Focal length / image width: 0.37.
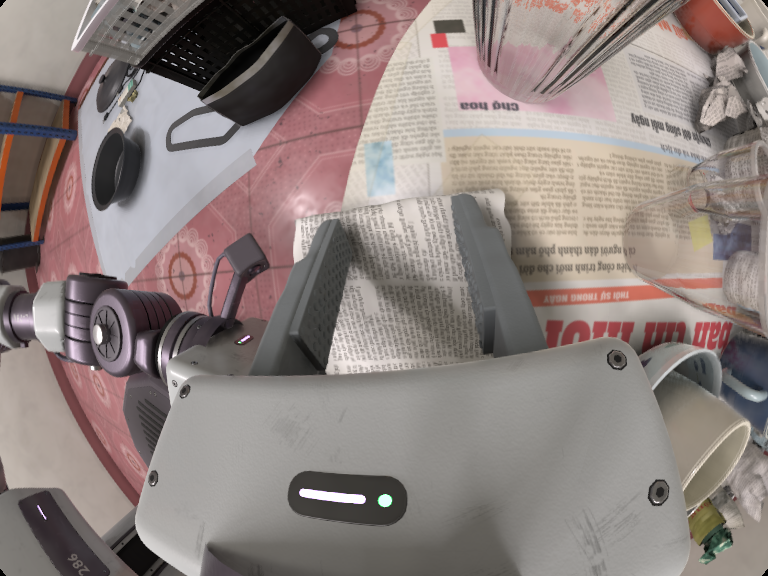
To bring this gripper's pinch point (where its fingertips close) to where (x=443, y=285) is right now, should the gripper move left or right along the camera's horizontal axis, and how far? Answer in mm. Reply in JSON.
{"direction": "right", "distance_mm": 24}

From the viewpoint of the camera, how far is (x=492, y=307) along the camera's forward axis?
0.07 m

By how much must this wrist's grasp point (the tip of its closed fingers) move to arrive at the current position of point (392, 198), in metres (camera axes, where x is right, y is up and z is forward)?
(-0.002, 0.018, 0.025)

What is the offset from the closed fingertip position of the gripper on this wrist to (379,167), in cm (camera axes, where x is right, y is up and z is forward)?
(-1.0, 3.7, 2.2)

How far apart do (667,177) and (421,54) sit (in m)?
0.20

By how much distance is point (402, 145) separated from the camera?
15.9cm

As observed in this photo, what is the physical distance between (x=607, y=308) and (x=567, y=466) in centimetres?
17.3

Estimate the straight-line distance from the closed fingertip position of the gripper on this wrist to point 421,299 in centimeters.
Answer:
4.6

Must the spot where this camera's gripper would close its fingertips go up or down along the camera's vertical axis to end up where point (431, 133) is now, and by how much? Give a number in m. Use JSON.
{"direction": "up", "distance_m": 0.057}

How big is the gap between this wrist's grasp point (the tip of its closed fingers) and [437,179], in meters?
0.04

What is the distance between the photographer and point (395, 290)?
0.15 m

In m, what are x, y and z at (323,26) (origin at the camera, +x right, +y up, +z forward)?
(-0.131, 0.565, 0.427)

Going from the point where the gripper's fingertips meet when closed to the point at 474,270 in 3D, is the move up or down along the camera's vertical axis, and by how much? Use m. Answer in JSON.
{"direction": "down", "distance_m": 0.031}

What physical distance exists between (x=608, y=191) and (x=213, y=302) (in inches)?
28.18

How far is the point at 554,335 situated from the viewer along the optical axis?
161 millimetres

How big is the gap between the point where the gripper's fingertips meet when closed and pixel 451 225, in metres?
0.03

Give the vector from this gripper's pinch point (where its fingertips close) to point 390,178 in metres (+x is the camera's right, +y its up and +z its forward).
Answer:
(-0.004, 0.030, 0.023)

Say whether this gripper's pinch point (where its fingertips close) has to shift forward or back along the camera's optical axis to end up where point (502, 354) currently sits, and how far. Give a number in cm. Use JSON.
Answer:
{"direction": "back", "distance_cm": 7.5}

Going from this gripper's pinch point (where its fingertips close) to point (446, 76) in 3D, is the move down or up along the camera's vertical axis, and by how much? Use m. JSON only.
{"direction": "up", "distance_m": 0.098}

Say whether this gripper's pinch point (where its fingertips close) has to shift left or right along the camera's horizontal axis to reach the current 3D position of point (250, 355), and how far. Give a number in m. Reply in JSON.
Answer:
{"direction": "left", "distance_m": 0.087}
